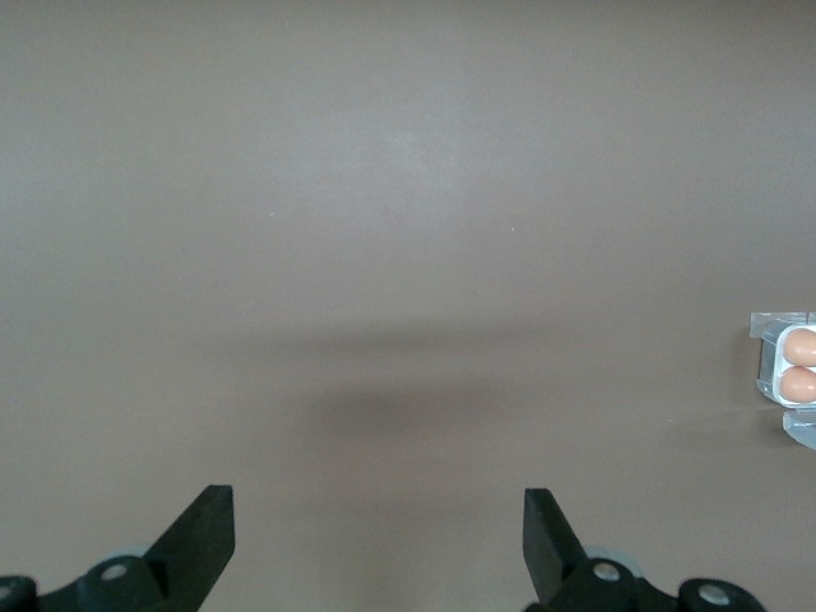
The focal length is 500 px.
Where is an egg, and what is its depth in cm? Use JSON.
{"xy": [797, 383], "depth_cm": 56.0}
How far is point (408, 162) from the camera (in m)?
0.55
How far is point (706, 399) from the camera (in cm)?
60.3
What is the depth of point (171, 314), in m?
0.58
